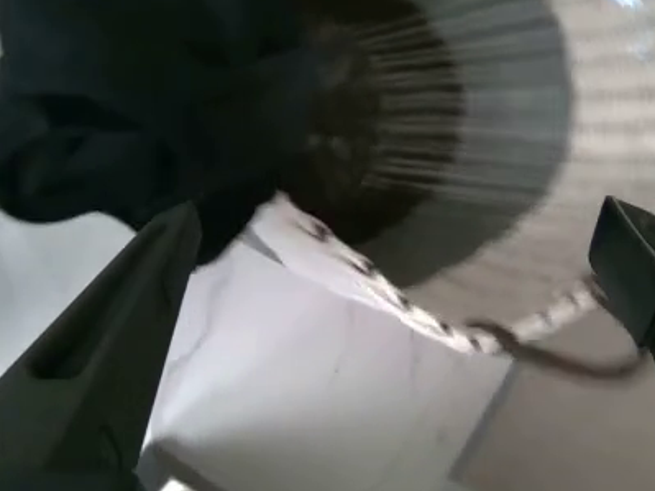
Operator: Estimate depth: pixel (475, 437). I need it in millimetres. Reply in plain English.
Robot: Seen from the camera, pixel (475, 437) lies at a depth of 1028 millimetres.
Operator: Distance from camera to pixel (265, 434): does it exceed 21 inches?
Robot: Yep.
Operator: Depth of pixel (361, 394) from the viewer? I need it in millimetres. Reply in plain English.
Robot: Pixel (361, 394) appears at a camera distance of 874 millimetres.
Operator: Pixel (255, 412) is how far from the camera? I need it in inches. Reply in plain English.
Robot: The camera sees pixel (255, 412) at a depth of 30.5 inches.
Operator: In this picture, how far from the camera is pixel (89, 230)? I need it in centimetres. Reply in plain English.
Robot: Pixel (89, 230) appears at a camera distance of 61.7 centimetres.
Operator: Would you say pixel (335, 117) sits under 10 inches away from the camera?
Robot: Nope.
